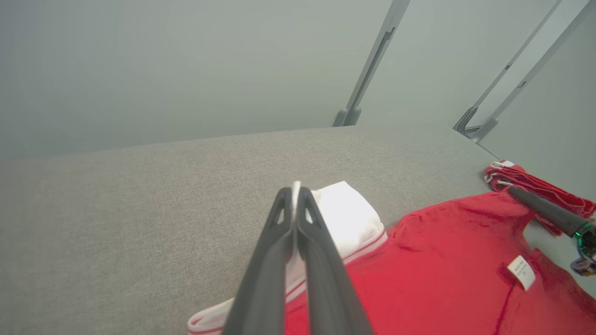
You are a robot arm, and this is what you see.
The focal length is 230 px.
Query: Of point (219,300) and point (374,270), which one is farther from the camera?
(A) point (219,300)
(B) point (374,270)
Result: (B) point (374,270)
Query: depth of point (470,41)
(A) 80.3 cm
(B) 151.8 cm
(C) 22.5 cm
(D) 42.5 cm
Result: (A) 80.3 cm
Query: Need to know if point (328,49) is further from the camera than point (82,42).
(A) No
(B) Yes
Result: (B) Yes
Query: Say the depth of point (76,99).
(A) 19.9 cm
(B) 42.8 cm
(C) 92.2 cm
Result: (B) 42.8 cm
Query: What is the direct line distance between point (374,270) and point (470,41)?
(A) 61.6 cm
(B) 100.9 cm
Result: (B) 100.9 cm
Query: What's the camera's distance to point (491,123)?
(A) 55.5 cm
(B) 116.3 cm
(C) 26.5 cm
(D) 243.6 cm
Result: (B) 116.3 cm
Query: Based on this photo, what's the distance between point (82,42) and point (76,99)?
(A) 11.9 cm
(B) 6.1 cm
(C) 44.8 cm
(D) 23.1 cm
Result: (A) 11.9 cm
